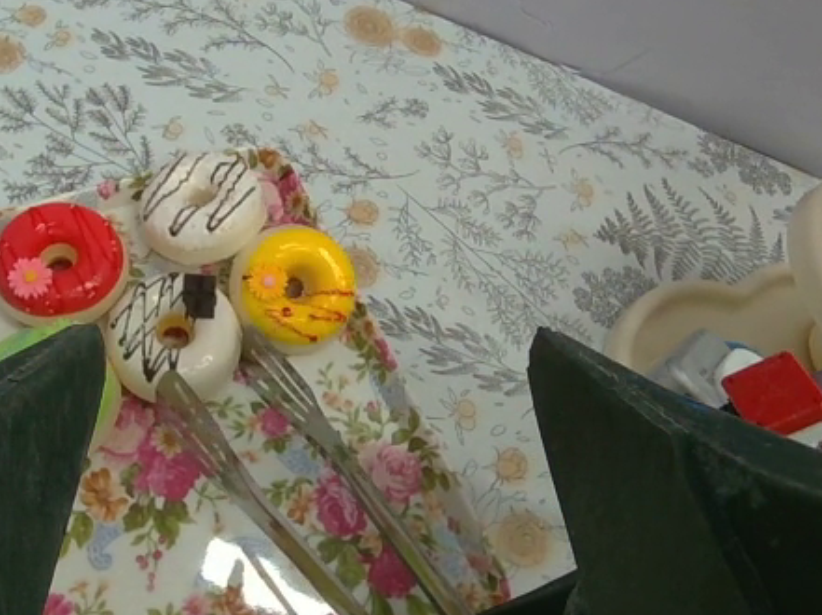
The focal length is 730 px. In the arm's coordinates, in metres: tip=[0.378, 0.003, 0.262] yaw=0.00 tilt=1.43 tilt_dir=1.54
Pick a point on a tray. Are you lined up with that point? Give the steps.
Tray: at (163, 569)
Going straight down, the gripper lands at: (200, 545)
Offset right in the image ≈ -0.016 m
Offset up in the image ≈ -0.011 m
Image right, in the arm's axes = (cos(yaw), sin(yaw)) = (cos(0.00), sin(0.00)) = (1.000, 0.000)
Image up, in the arm's axes = (-sin(yaw), cos(yaw)) = (0.000, 1.000)
Move = offset right · image right + offset up · image up = -0.016 · (1.000, 0.000) + (-0.011) · (0.000, 1.000) = (-0.016, -0.011) m
Target = tip + move = (0.378, 0.003) + (-0.016, -0.011) = (0.362, -0.008) m
Length of the move = √((-0.016)² + (-0.011)²) = 0.019 m
Lined up (within 0.02 m)? 0.019 < 0.02, so yes
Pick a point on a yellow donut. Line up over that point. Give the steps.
Yellow donut: at (295, 278)
Going straight down, the gripper lands at: (200, 545)
Offset right in the image ≈ 0.035 m
Offset up in the image ≈ 0.131 m
Image right, in the arm's axes = (cos(yaw), sin(yaw)) = (cos(0.00), sin(0.00)) = (1.000, 0.000)
Image up, in the arm's axes = (-sin(yaw), cos(yaw)) = (0.000, 1.000)
Move = offset right · image right + offset up · image up = 0.035 · (1.000, 0.000) + 0.131 · (0.000, 1.000) = (0.035, 0.131) m
Target = tip + move = (0.378, 0.003) + (0.035, 0.131) = (0.413, 0.134) m
Length of the move = √(0.035² + 0.131²) = 0.136 m
Already lined up (within 0.02 m)? 0.136 ≥ 0.02, so no
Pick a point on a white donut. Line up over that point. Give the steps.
White donut: at (200, 204)
Going straight down, the gripper lands at: (200, 545)
Offset right in the image ≈ -0.020 m
Offset up in the image ≈ 0.169 m
Image right, in the arm's axes = (cos(yaw), sin(yaw)) = (cos(0.00), sin(0.00)) = (1.000, 0.000)
Image up, in the arm's axes = (-sin(yaw), cos(yaw)) = (0.000, 1.000)
Move = offset right · image right + offset up · image up = -0.020 · (1.000, 0.000) + 0.169 · (0.000, 1.000) = (-0.020, 0.169) m
Target = tip + move = (0.378, 0.003) + (-0.020, 0.169) = (0.358, 0.172) m
Length of the move = √((-0.020)² + 0.169²) = 0.170 m
Already lined up (within 0.02 m)? 0.170 ≥ 0.02, so no
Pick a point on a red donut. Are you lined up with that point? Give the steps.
Red donut: at (60, 259)
Going straight down, the gripper lands at: (200, 545)
Offset right in the image ≈ -0.086 m
Offset up in the image ≈ 0.127 m
Image right, in the arm's axes = (cos(yaw), sin(yaw)) = (cos(0.00), sin(0.00)) = (1.000, 0.000)
Image up, in the arm's axes = (-sin(yaw), cos(yaw)) = (0.000, 1.000)
Move = offset right · image right + offset up · image up = -0.086 · (1.000, 0.000) + 0.127 · (0.000, 1.000) = (-0.086, 0.127) m
Target = tip + move = (0.378, 0.003) + (-0.086, 0.127) = (0.292, 0.130) m
Length of the move = √((-0.086)² + 0.127²) = 0.153 m
Lined up (within 0.02 m)? 0.153 ≥ 0.02, so no
